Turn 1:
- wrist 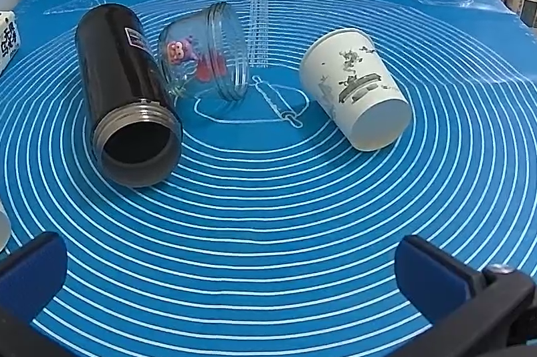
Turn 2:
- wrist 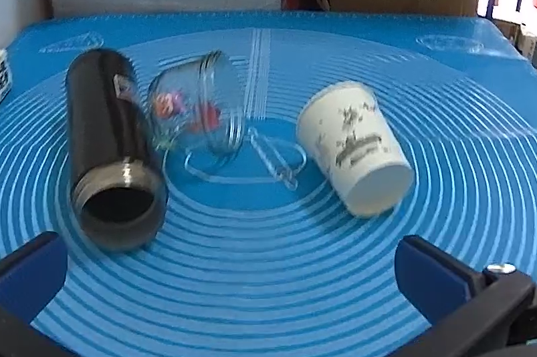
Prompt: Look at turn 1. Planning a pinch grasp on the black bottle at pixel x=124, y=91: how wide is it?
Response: About 2.3 in across.

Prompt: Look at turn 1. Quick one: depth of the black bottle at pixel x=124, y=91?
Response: It's about 13.2 in away.

